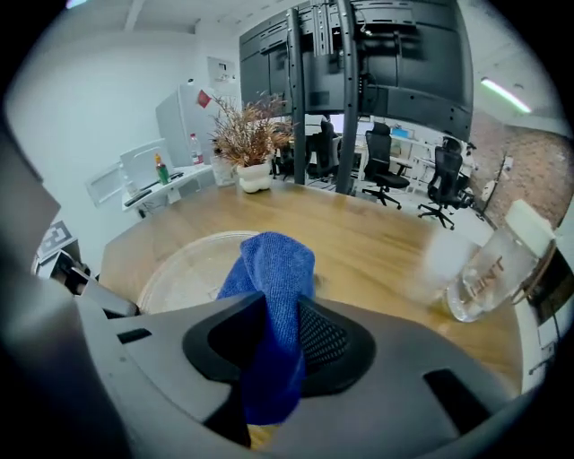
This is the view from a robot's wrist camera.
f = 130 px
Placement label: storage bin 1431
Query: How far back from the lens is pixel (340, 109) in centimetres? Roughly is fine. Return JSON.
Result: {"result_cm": 39}
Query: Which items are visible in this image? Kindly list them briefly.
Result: Blue cloth, plate, clear bottle, potted dried flowers, office chairs, gripper
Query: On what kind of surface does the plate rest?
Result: The plate rests on a table with a wood-look top.
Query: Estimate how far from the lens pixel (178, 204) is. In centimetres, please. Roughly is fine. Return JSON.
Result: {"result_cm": 39}
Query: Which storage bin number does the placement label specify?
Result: The placement label specifies storage bin 1431.
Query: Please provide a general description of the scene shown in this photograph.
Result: A gripper holds a piece of blue fabric in front of a round, pale plate. A clear bottle stands to the right, and a pot of dried flowers is farther back. Beyond them are black office chairs, desks and a brick wall.
